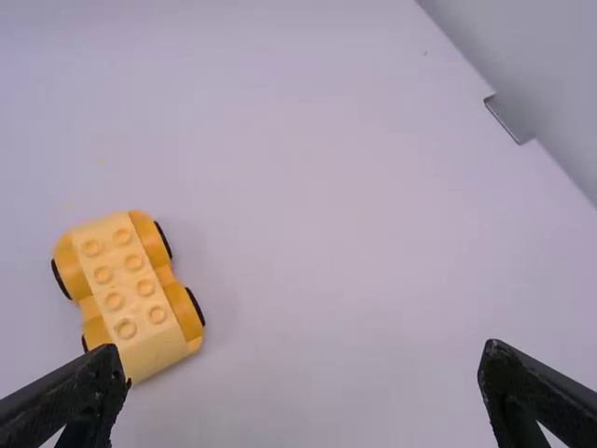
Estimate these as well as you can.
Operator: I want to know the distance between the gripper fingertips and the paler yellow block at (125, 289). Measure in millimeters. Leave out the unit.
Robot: 129
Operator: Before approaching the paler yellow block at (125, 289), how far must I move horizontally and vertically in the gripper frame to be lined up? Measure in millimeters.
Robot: left: 90 and down: 37
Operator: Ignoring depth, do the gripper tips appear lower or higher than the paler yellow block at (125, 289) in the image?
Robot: lower
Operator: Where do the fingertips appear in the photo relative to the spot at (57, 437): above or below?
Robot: above
